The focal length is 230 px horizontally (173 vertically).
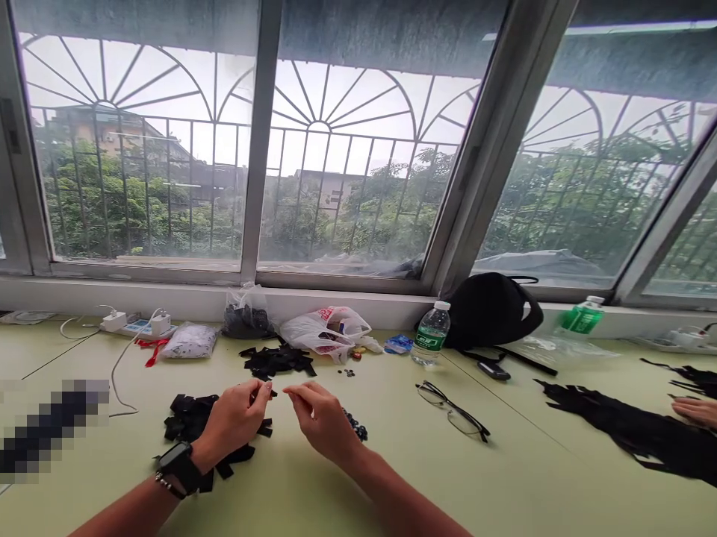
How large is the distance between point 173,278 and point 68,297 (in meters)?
0.875

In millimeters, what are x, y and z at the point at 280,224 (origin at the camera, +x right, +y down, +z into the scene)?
(-2183, -1661, 6333)

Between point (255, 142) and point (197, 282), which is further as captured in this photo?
point (197, 282)

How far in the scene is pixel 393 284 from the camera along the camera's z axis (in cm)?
102.8

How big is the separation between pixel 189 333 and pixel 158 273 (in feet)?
1.082

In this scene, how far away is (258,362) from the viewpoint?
0.511 metres

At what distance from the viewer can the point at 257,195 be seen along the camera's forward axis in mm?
646

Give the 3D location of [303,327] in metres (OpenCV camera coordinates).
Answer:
(-0.154, 0.221, 0.654)

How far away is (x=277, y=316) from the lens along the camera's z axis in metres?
0.740

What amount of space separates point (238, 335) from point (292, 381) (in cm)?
21.8

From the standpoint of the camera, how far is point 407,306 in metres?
0.995

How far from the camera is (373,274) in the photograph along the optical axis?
102.3cm

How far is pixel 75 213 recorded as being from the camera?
3413mm

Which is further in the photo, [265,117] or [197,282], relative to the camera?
[197,282]

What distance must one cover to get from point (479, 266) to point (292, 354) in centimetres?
104.6

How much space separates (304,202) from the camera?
593.3cm

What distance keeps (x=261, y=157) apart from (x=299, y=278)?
0.578 metres

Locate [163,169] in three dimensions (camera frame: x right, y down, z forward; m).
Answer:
(-5.045, -3.550, 4.873)

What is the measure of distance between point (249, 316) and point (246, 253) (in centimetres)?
27.2

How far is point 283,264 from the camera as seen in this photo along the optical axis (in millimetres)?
1079
